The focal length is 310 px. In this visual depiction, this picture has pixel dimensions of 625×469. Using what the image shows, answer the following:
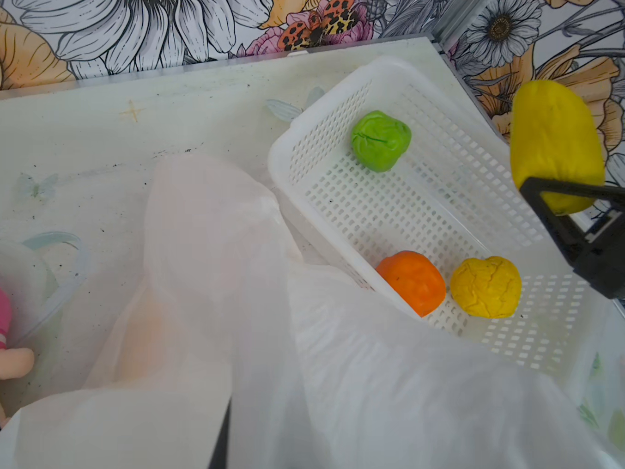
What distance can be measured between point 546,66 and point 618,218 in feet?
1.448

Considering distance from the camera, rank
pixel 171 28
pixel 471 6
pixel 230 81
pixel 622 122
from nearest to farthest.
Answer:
pixel 171 28 → pixel 230 81 → pixel 622 122 → pixel 471 6

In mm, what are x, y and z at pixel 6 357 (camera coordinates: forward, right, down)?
(225, -257, 99)

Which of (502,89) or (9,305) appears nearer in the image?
(9,305)

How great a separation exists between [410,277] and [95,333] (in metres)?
0.333

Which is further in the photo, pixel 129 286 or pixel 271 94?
pixel 271 94

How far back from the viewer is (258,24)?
1.490 feet

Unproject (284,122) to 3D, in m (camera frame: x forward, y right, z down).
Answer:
(0.450, -0.044, -0.155)

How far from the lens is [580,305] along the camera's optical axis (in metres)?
0.411

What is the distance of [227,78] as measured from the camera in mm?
443

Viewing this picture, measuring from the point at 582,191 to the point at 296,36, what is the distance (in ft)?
1.403

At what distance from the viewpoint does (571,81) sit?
0.580 meters

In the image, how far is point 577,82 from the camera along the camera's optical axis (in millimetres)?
576

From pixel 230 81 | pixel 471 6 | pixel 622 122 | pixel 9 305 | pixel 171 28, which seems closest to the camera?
pixel 9 305

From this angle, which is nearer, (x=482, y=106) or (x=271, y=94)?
(x=271, y=94)

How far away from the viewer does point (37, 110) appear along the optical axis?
0.327 metres

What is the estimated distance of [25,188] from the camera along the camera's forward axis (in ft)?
0.977

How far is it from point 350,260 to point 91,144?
1.102ft

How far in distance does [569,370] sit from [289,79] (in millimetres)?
465

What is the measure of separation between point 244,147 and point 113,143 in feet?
0.556

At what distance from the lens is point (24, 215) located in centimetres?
29.0

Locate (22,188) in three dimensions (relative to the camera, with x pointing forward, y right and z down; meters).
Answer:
(0.297, -0.329, -0.048)

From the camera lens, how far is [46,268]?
0.284 metres
